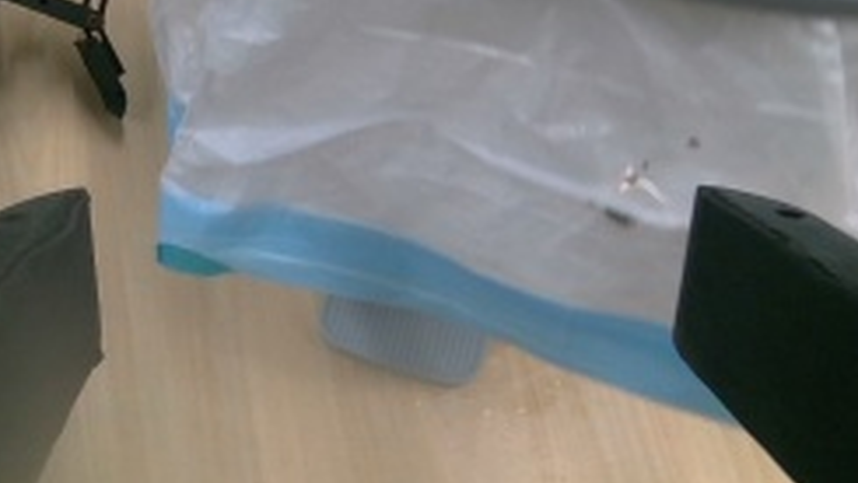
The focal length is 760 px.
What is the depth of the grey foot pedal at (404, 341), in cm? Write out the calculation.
Real size ≈ 6.5 cm
Endpoints: (321, 321), (480, 361)
Apparent size = √((480 - 321)² + (361 - 321)²) = 164 px
Depth = focal length × real size / apparent size = 760 × 6.5 / 164 = 30.1 cm
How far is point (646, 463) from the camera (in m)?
0.311
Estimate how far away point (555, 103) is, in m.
0.136
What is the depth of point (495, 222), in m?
0.153
